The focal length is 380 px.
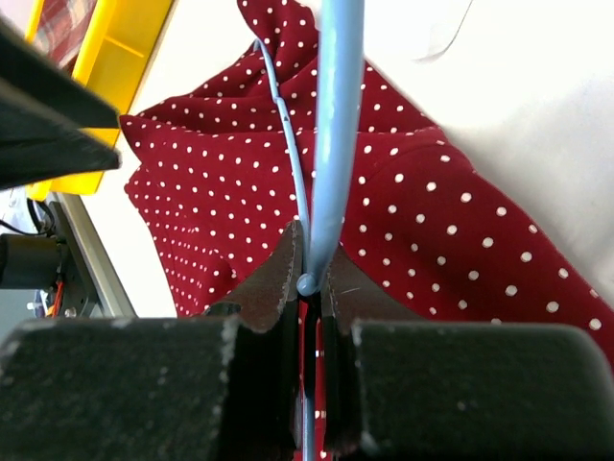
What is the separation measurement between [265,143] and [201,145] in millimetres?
52

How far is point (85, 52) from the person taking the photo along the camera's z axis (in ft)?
1.181

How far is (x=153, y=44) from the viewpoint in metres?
0.402

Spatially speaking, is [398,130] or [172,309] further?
[172,309]

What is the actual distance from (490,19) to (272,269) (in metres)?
0.176

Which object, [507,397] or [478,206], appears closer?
[507,397]

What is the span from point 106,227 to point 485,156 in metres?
0.390

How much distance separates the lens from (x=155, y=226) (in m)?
0.323

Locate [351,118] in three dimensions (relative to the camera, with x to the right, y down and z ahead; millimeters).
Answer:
(8, -19, 71)

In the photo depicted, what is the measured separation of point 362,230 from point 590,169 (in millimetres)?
101

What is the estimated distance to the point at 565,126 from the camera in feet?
0.527

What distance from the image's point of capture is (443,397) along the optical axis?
0.115ft

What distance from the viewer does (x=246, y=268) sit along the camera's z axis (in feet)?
0.852

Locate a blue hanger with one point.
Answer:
[336,115]

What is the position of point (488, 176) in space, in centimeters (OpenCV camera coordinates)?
(8.4, -2.2, 17.5)

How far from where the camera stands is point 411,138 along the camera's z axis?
193 mm

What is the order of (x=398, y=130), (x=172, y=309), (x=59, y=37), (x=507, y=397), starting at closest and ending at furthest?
(x=507, y=397)
(x=398, y=130)
(x=172, y=309)
(x=59, y=37)

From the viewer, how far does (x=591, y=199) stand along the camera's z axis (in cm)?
14.9
